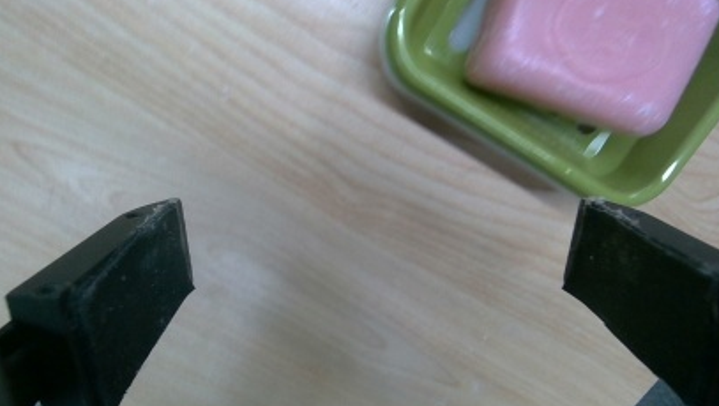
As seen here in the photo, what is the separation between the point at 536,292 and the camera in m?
0.20

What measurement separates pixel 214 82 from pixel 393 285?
12.9 centimetres

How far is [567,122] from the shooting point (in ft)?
0.56

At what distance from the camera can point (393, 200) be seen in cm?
18.7

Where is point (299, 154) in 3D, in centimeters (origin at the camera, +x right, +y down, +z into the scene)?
(-2.8, -2.3, 17.9)

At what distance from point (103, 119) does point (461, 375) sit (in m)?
0.22

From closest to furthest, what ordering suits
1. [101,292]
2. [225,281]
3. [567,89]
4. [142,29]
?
[101,292] < [567,89] < [142,29] < [225,281]

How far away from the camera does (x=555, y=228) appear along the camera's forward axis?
19.5 centimetres

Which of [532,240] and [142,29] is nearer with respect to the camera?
[142,29]

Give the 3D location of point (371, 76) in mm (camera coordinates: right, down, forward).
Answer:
(5, -57, 172)

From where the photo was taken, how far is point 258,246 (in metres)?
0.19

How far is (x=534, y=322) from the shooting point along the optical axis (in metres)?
0.21

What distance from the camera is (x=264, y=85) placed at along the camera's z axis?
170 millimetres

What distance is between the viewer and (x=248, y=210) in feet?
0.60

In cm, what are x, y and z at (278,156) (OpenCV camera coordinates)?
(-3.8, -2.2, 17.8)

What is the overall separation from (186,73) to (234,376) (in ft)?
0.52

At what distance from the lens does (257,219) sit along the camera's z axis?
0.19m

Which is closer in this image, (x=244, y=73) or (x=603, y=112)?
(x=603, y=112)

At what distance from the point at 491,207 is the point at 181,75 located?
157 millimetres

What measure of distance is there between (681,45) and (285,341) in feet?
0.69

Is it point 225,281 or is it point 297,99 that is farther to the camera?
point 225,281

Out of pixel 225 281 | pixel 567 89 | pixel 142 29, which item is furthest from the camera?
pixel 225 281

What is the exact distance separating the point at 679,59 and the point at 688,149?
0.04 meters
